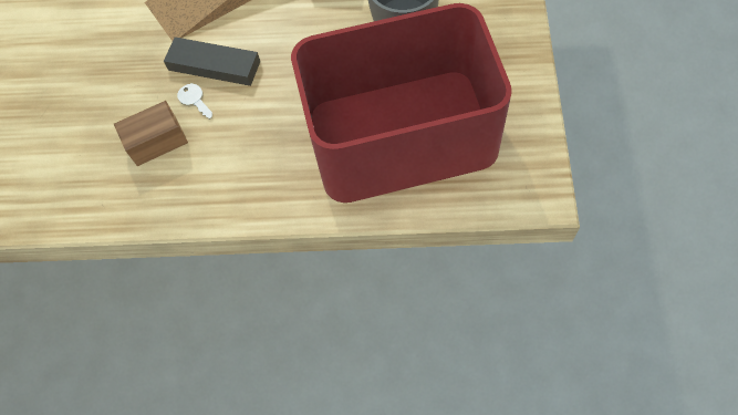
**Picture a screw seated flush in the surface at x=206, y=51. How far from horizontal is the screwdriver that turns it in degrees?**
90

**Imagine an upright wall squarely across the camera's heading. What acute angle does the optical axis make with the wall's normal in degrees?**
64

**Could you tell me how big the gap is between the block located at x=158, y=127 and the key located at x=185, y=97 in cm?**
1.2

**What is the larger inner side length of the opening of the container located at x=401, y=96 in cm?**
12.7

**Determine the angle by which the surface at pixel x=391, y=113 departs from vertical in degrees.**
90

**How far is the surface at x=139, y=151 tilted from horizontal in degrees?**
89

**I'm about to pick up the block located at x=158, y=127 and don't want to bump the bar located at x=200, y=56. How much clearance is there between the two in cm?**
4.1

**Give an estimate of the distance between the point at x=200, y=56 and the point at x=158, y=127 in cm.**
7.7

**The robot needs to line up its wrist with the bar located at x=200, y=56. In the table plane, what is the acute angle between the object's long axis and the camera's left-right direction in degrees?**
15

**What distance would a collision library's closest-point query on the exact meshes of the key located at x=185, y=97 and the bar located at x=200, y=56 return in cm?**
1.0

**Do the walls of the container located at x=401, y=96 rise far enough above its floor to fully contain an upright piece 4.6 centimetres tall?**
Yes

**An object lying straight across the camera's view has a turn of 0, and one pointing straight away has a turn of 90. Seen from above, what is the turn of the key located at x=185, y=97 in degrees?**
41

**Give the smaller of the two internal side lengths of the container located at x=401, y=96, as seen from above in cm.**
8.4

